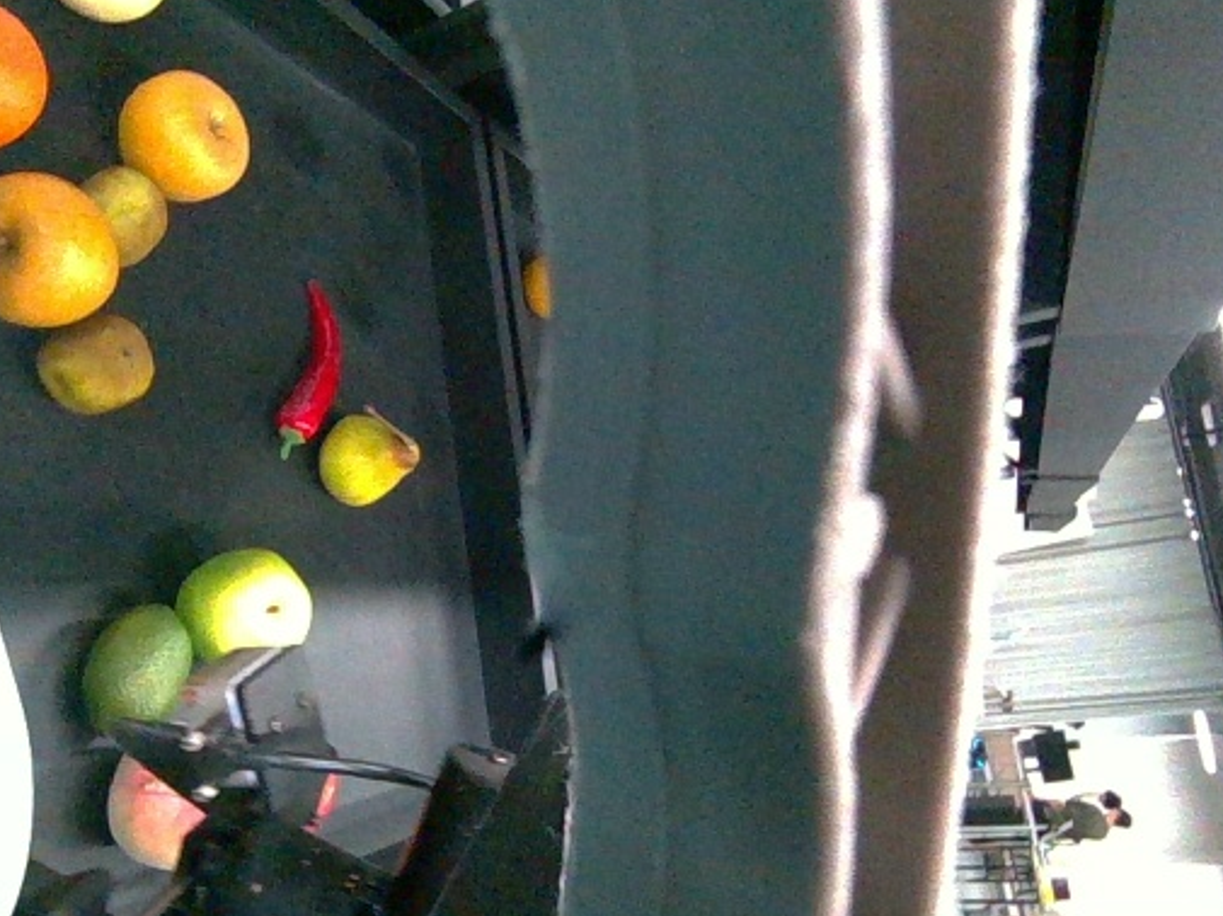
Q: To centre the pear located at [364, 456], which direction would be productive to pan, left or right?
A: left
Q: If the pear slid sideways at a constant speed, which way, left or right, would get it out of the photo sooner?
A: left
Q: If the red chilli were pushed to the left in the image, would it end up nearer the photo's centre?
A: no
